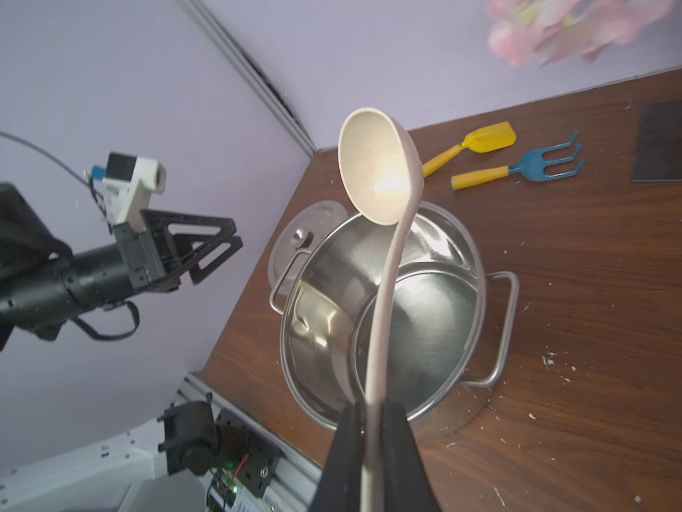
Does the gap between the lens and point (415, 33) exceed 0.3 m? Yes.
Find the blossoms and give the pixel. (560, 32)
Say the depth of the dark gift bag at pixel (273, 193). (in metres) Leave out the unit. Dark gift bag not found.
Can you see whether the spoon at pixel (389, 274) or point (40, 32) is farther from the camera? point (40, 32)
